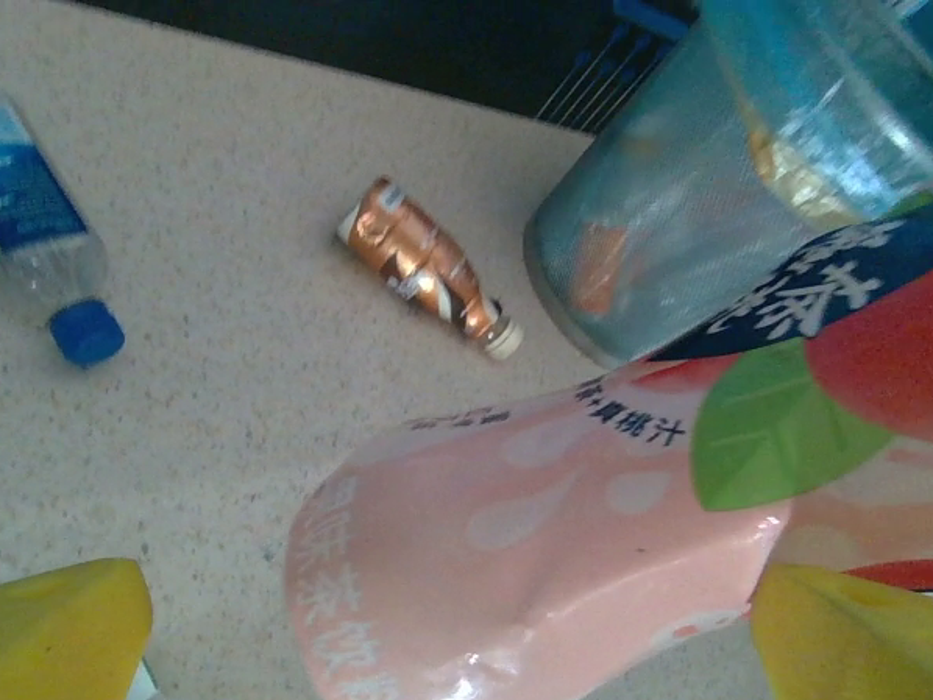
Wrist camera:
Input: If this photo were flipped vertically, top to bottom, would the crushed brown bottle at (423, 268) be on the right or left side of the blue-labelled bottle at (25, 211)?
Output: right
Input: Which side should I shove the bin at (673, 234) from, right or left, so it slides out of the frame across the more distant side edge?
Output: right
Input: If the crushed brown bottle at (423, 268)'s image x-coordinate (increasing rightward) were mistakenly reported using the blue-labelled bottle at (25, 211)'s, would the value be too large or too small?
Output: too small
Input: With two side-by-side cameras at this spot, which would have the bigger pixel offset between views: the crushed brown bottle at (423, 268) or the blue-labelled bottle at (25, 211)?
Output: the blue-labelled bottle
